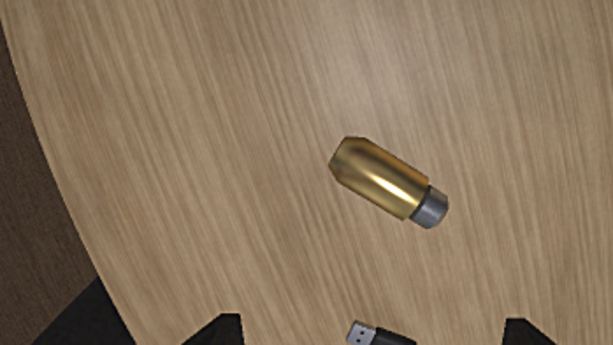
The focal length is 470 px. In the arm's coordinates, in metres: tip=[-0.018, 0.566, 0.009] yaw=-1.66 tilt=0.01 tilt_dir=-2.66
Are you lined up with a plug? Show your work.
Plug: pixel (387, 182)
Where the gripper would land: (373, 203)
Error right in the image ≈ 0.006 m
Error up in the image ≈ 0.017 m
Image right, in the arm's axes = (cos(yaw), sin(yaw)) = (cos(-1.66), sin(-1.66)) = (-0.089, -0.996)
Image up, in the arm's axes = (-sin(yaw), cos(yaw)) = (0.996, -0.089)
Move = error right * image right + error up * image up = 0.006 * (-0.089, -0.996) + 0.017 * (0.996, -0.089) = (0.016, -0.007) m
Target = tip + move = (-0.018, 0.566) + (0.016, -0.007) = (-0.002, 0.559) m
Length of the move = sqrt(0.016^2 + (-0.007)^2) = 0.017 m
Lined up (within 0.02 m)? 0.017 < 0.02, so yes
